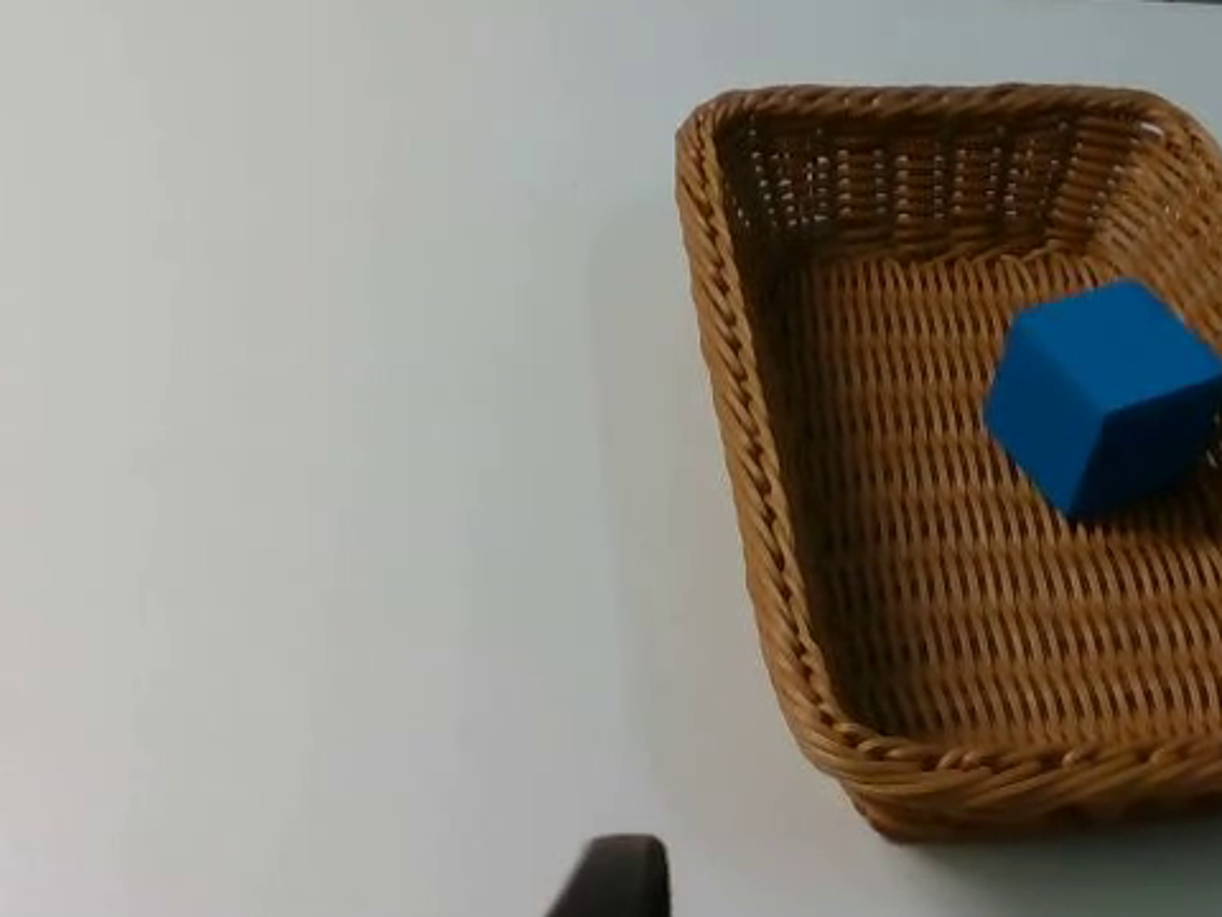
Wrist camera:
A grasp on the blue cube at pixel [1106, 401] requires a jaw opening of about 0.08 meters.
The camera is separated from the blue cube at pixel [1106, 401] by 0.48 meters.
